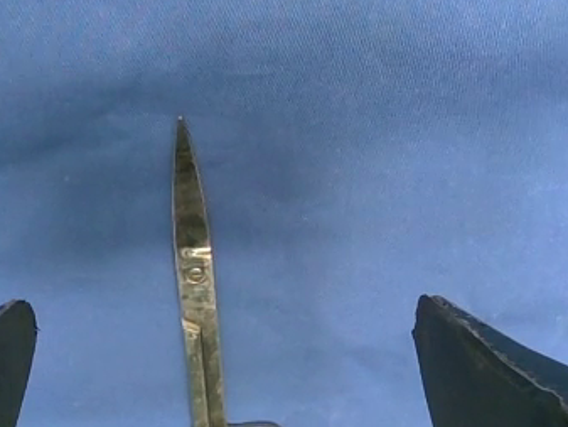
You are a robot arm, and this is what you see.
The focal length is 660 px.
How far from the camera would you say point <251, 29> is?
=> around 15.2 centimetres
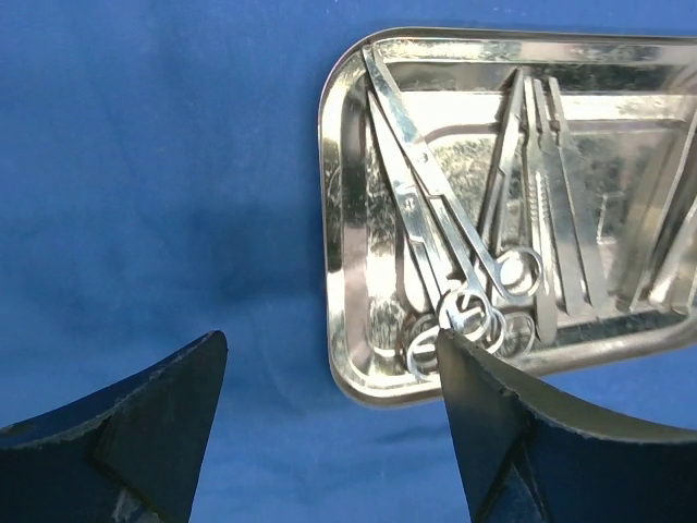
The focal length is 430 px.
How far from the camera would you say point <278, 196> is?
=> around 16.9 centimetres
